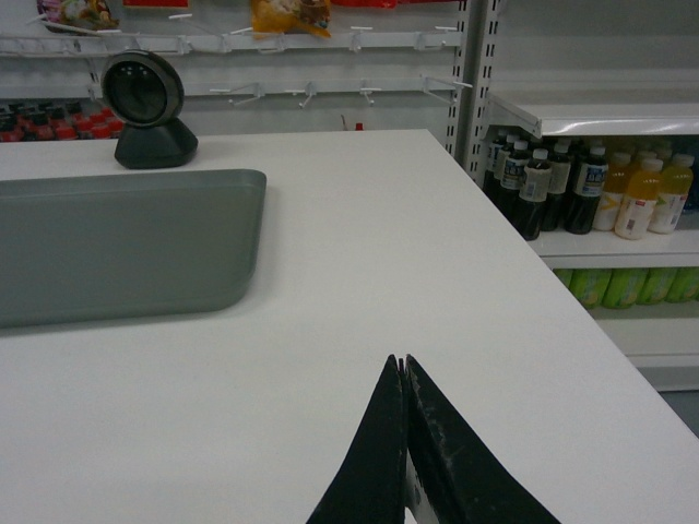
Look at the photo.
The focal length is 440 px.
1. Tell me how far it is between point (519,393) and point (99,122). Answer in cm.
108.3 cm
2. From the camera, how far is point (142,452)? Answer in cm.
20.9 cm
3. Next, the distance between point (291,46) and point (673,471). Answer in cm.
109.9 cm
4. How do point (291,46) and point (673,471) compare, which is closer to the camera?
point (673,471)
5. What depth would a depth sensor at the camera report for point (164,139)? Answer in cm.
56.1 cm
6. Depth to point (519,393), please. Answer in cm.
23.8 cm
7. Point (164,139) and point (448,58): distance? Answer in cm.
81.6 cm
